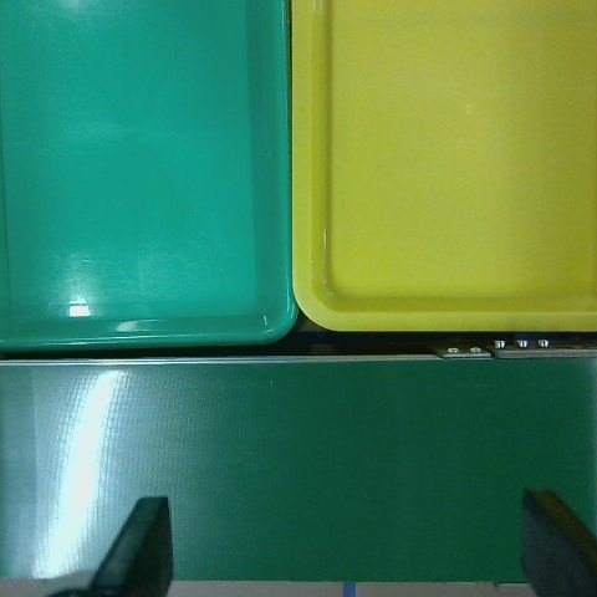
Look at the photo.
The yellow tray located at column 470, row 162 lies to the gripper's right.
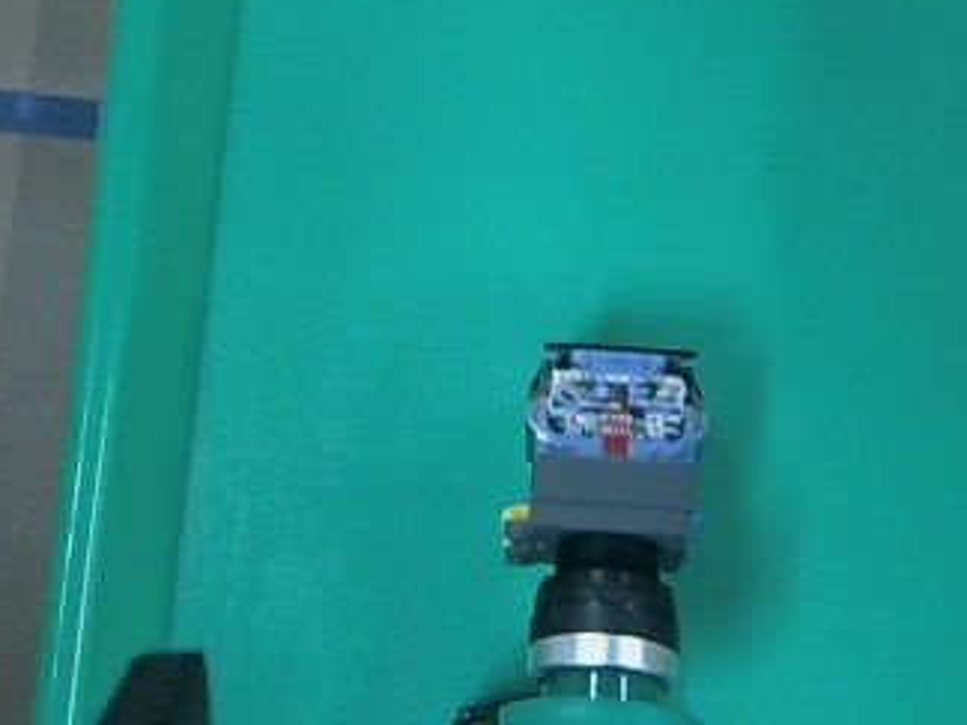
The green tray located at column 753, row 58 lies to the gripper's right.
